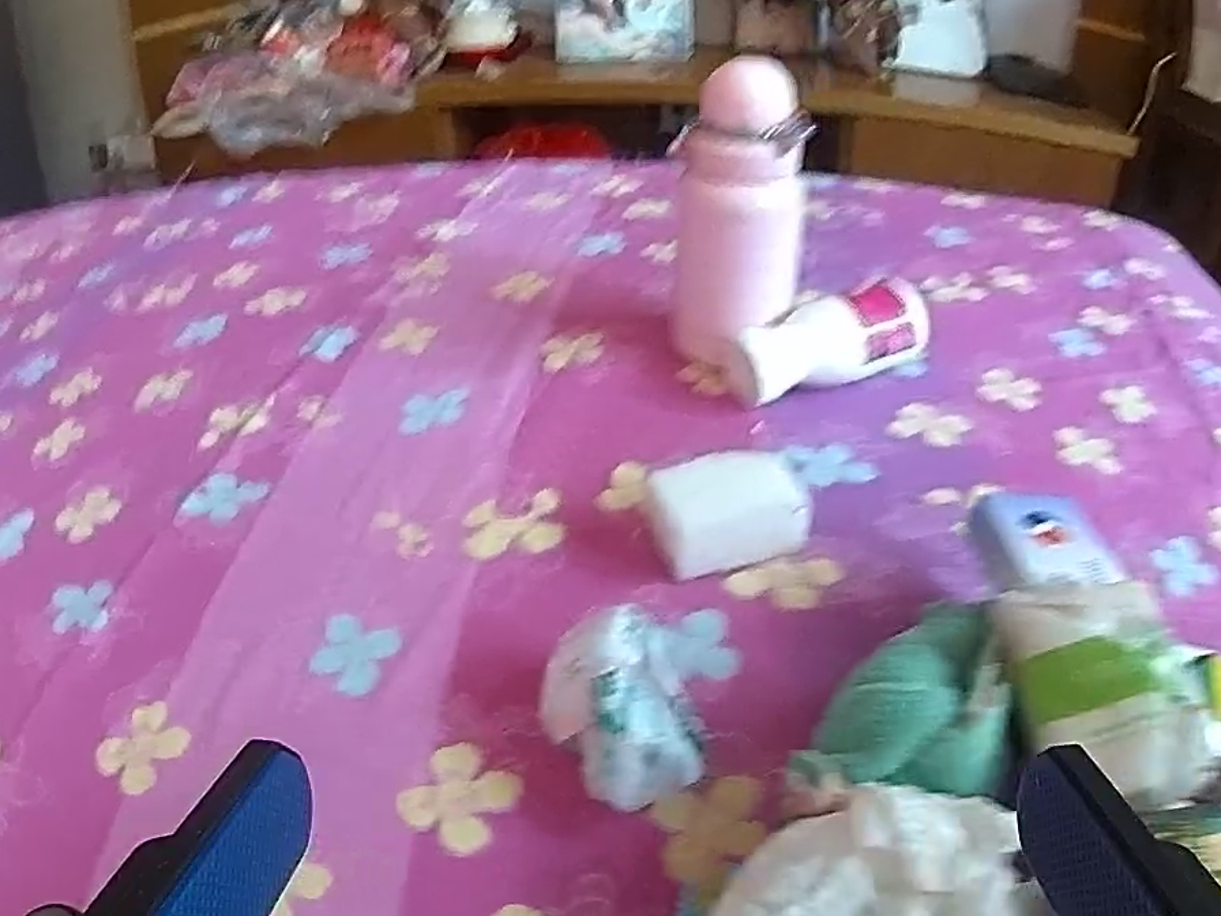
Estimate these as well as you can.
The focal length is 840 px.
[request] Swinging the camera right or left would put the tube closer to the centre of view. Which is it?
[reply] right
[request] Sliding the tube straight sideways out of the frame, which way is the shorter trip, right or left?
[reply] right
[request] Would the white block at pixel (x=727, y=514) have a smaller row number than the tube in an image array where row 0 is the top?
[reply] no
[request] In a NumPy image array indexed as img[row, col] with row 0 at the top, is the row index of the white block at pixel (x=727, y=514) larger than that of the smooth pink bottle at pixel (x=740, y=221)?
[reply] yes
